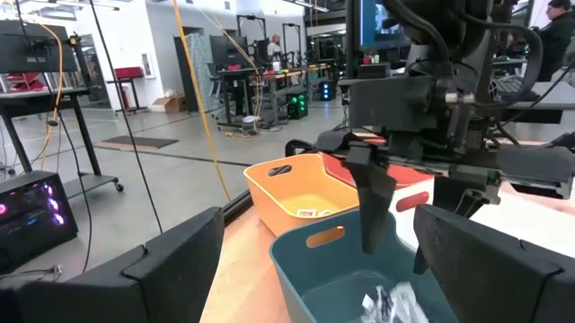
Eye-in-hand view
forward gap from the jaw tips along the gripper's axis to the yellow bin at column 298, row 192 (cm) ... 40
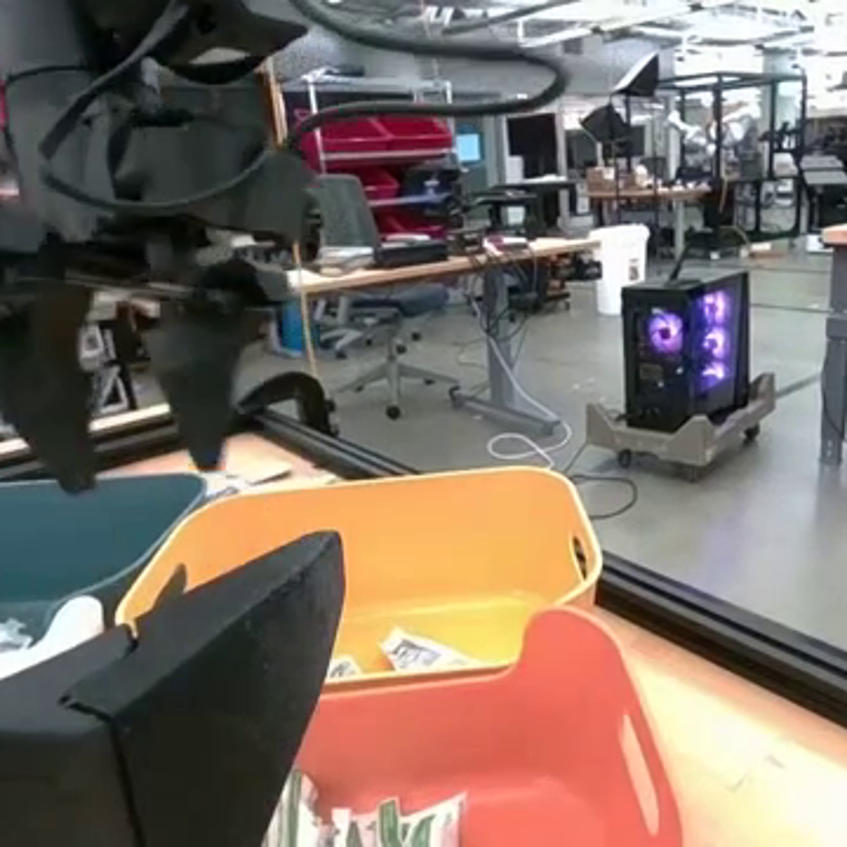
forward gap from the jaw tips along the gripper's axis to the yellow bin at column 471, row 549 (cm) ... 29
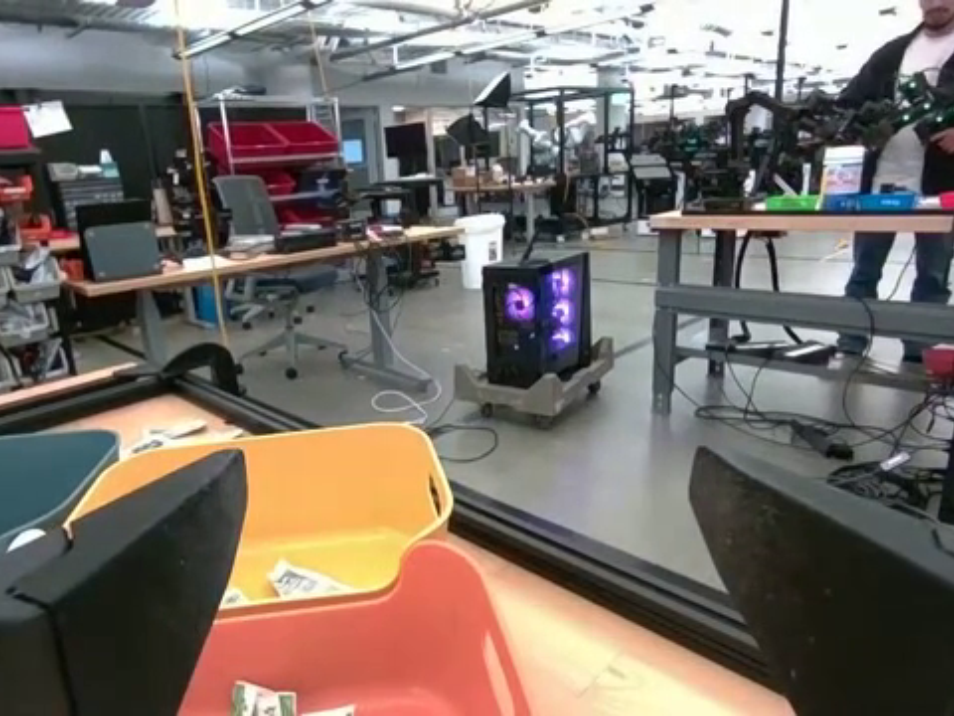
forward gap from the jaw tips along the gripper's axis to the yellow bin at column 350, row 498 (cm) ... 29
